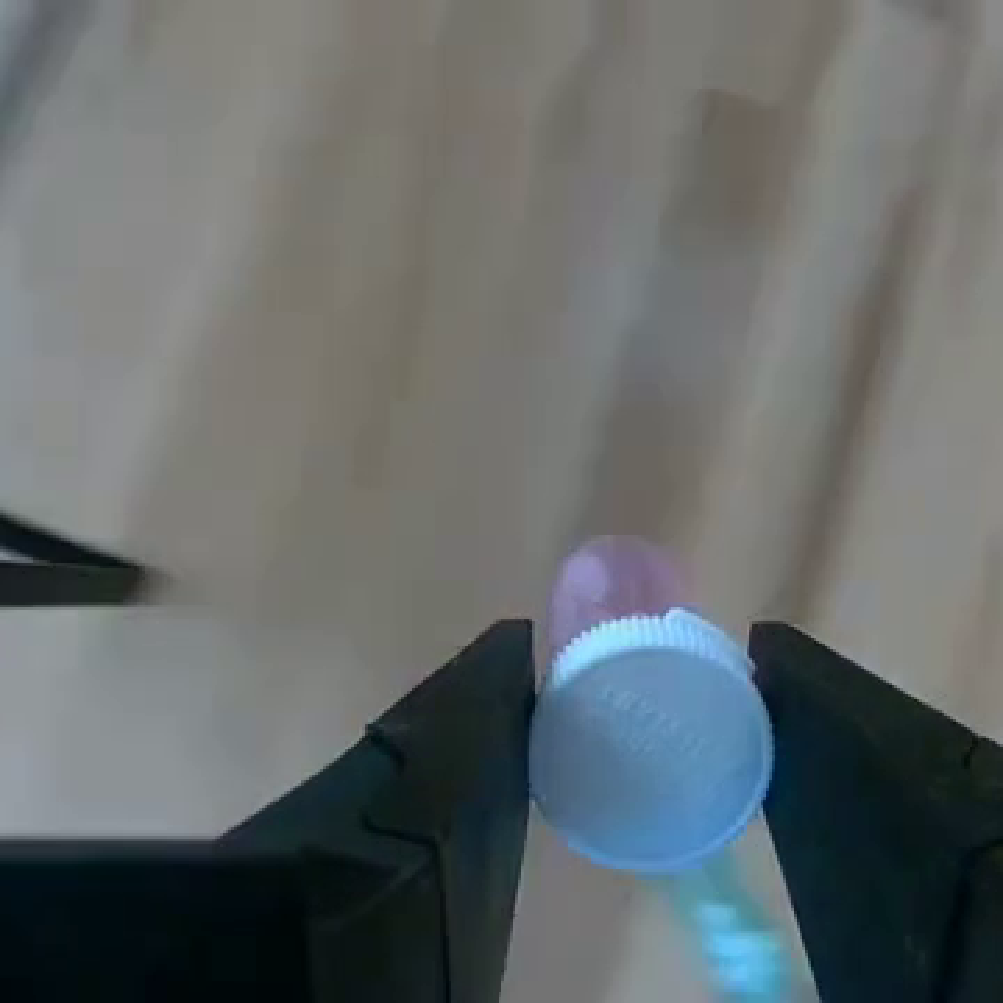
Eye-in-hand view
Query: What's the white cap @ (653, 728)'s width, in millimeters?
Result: ~23 millimeters
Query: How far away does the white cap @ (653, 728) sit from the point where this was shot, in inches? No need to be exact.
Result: ~3 inches
